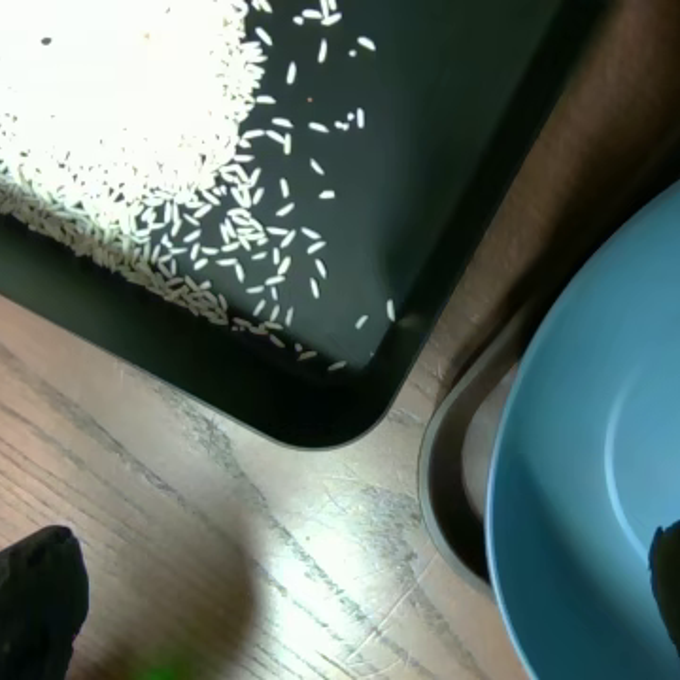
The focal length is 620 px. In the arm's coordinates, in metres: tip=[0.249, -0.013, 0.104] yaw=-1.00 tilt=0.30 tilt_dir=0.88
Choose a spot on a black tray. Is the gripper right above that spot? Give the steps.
Black tray: at (458, 85)
Going straight down, the gripper lands at: (386, 412)
Error right in the picture ~ 0.019 m
Error up in the picture ~ 0.094 m
Picture right, in the arm's axes = (cos(yaw), sin(yaw)) = (cos(-1.00), sin(-1.00)) = (0.540, -0.841)
Picture up, in the arm's axes = (-sin(yaw), cos(yaw)) = (0.841, 0.540)
Move = error right * picture right + error up * picture up = 0.019 * (0.540, -0.841) + 0.094 * (0.841, 0.540) = (0.089, 0.035) m
Target = tip + move = (0.249, -0.013) + (0.089, 0.035) = (0.338, 0.022) m
Length of the move = sqrt(0.089**2 + 0.035**2) = 0.096 m
Lined up (within 0.02 m)? 0.096 >= 0.02, so no
